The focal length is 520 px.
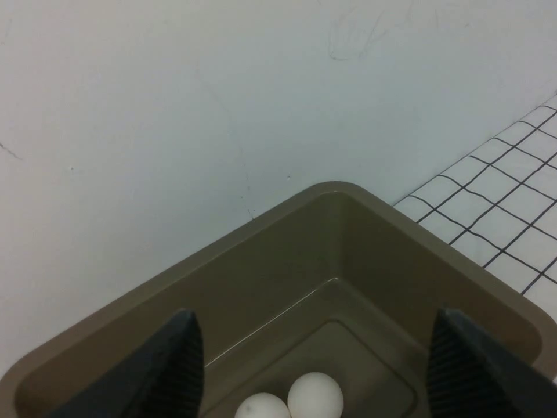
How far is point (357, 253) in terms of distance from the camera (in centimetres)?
46.8

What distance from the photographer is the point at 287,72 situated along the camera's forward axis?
0.380m

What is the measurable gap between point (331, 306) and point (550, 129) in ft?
1.404

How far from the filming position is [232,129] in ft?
1.228

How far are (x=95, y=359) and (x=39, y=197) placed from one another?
0.123m

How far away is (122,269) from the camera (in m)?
0.375

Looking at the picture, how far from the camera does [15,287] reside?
1.071ft

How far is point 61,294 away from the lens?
352mm

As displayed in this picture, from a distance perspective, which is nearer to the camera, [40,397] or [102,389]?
[102,389]

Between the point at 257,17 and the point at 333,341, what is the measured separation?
271 millimetres

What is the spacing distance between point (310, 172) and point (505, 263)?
22.5 cm

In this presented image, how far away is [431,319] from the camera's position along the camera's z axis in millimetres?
416

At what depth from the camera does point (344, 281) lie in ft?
1.631

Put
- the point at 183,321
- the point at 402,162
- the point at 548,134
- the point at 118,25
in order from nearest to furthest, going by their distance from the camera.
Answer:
the point at 183,321 < the point at 118,25 < the point at 402,162 < the point at 548,134

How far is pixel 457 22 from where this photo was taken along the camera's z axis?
48.6 centimetres

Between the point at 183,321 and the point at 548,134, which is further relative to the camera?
the point at 548,134

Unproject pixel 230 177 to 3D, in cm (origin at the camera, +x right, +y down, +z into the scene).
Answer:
(-3.6, -2.4, 39.8)

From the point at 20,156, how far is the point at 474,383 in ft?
0.877

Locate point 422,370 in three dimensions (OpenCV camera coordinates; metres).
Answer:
(0.118, 0.133, 0.423)

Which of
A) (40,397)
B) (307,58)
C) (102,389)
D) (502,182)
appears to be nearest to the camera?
(102,389)

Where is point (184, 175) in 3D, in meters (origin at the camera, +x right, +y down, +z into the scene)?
(-0.065, -0.023, 0.366)

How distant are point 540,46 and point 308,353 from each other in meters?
0.465

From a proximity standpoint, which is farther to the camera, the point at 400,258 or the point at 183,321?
the point at 400,258
